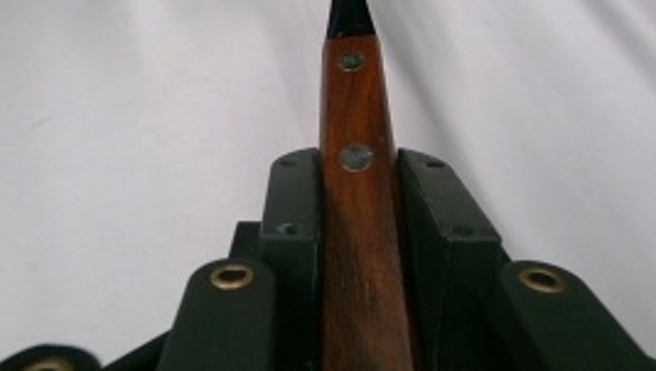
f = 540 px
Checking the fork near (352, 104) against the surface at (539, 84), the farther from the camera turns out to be the surface at (539, 84).
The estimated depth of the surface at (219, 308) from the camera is 6.4cm.
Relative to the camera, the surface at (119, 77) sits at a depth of 20.3cm.
